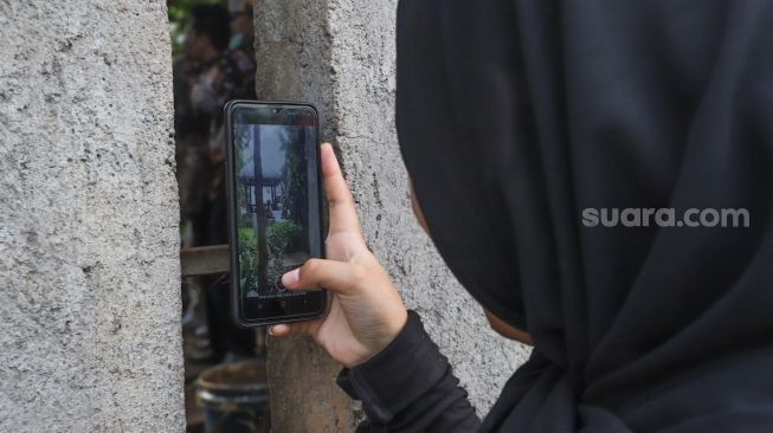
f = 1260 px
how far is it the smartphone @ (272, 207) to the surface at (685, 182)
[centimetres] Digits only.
36
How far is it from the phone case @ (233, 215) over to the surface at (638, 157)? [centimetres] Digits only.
34
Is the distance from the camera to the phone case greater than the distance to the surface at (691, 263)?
Yes.
